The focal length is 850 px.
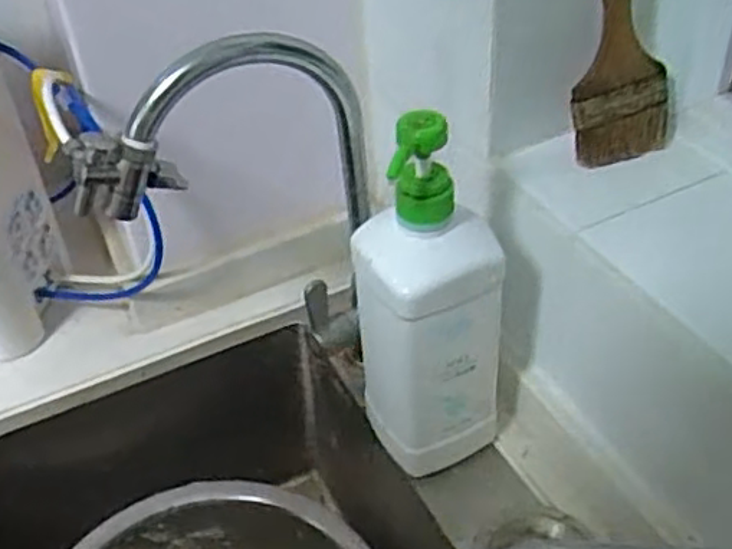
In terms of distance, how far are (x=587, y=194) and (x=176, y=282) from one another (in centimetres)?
37.2

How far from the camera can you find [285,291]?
0.789 m

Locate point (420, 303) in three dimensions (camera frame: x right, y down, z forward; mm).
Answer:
(32, 18, 506)

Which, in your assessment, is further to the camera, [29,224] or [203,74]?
[29,224]

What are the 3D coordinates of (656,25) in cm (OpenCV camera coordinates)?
(19.6, -16.9, 58.2)

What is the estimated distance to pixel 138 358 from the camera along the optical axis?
2.422 feet

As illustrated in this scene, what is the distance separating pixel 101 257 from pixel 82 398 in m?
0.186

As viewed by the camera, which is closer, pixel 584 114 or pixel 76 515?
pixel 584 114

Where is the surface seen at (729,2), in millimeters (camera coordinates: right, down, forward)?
(237, -178, 565)

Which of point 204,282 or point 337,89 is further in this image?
point 204,282

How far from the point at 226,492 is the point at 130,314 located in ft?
0.598

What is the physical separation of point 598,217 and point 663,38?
14.8 cm

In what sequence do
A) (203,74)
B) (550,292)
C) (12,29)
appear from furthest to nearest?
(12,29) → (550,292) → (203,74)

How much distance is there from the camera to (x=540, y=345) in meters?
0.613

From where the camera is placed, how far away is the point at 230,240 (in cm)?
75.4

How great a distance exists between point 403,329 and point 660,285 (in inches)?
6.13

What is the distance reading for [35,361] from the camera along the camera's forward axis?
2.416 ft

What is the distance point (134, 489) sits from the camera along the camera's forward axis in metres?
0.784

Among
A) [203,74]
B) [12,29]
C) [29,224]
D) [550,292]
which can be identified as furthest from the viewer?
[12,29]

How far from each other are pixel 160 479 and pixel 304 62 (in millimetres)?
453

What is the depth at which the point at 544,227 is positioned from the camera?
21.62 inches

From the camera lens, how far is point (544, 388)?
0.616 metres

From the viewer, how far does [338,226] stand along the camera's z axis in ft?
2.571
